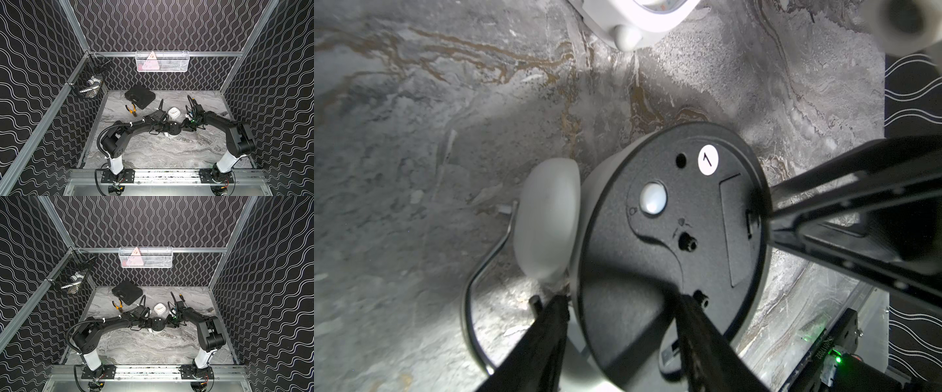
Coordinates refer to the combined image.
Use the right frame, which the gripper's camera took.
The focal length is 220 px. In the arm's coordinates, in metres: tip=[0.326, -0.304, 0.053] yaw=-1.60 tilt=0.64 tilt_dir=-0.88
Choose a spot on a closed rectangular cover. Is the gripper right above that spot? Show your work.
Closed rectangular cover: at (736, 230)
Going straight down, the gripper lands at: (623, 309)
Gap right in the picture ~ 0.061 m
Gap up in the picture ~ 0.027 m
Picture right, in the arm's axes = (cos(yaw), sin(yaw)) = (cos(-1.60), sin(-1.60)) = (-0.029, -1.000)
Picture up, in the arm's axes = (-sin(yaw), cos(yaw)) = (1.000, -0.029)
Move = gap right * picture right + gap up * picture up = 0.061 * (-0.029, -1.000) + 0.027 * (1.000, -0.029) = (0.025, -0.062) m
New position = tip + move = (0.326, -0.304) + (0.025, -0.062) = (0.351, -0.366) m
Distance to move = sqrt(0.025**2 + (-0.062)**2) = 0.067 m
Lined up (within 0.02 m)? 0.067 >= 0.02, so no
